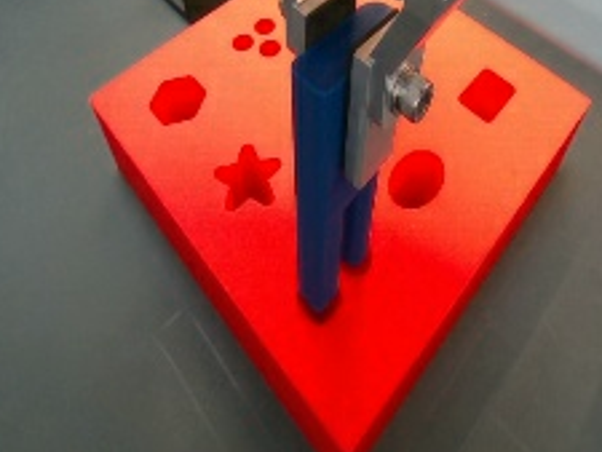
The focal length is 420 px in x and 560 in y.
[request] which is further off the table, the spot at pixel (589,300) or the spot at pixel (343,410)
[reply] The spot at pixel (343,410)
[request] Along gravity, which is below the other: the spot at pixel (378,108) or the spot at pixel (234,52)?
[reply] The spot at pixel (234,52)
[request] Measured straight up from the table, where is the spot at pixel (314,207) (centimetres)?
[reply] 11.7 centimetres
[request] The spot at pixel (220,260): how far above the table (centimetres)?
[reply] 4.9 centimetres
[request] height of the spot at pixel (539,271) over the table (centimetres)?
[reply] 0.0 centimetres
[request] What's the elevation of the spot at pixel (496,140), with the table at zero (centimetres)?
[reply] 4.9 centimetres
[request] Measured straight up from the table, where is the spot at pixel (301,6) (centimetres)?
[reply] 16.0 centimetres
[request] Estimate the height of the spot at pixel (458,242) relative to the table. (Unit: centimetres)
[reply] 4.9 centimetres
